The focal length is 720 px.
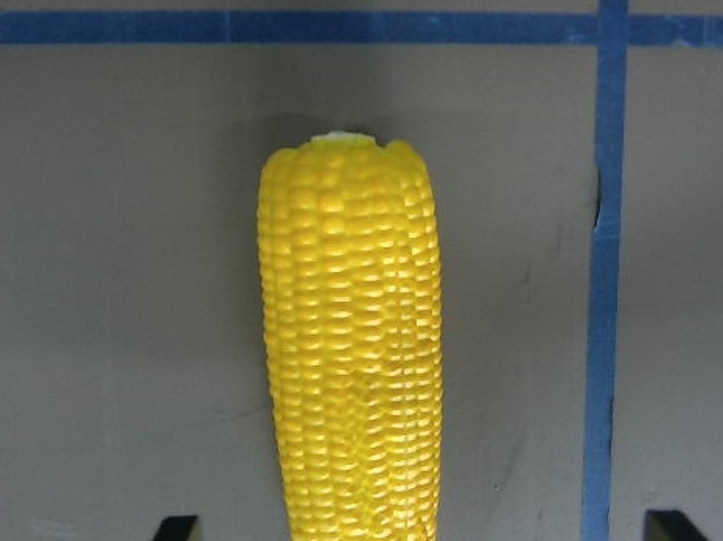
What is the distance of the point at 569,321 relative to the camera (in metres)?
0.24

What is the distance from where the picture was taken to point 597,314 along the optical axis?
23.9 cm

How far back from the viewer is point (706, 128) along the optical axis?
0.23 m

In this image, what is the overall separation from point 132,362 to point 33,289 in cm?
3.8

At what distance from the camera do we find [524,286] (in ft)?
0.77

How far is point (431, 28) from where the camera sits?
0.728ft

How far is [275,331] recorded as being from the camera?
200 mm

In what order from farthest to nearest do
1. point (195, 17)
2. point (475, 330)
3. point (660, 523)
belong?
point (475, 330) > point (195, 17) > point (660, 523)

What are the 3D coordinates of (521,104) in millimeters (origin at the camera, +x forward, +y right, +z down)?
(227, 51, -52)

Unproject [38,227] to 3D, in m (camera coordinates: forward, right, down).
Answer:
(0.221, -0.100, -0.013)

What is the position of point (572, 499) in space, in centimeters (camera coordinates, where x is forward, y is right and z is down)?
(24.8, 7.3, 7.9)

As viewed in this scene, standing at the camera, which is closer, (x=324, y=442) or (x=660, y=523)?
(x=660, y=523)

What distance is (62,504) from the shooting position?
0.23 meters

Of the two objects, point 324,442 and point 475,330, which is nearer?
point 324,442

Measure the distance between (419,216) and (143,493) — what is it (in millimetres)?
131

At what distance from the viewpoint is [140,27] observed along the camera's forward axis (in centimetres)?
21.5

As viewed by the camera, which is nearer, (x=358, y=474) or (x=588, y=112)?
(x=358, y=474)

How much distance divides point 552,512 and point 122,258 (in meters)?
0.17

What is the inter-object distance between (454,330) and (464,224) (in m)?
0.04

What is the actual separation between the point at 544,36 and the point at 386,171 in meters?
0.08

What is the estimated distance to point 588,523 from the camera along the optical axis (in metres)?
0.25

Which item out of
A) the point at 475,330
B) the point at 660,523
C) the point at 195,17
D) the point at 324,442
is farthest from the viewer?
the point at 475,330
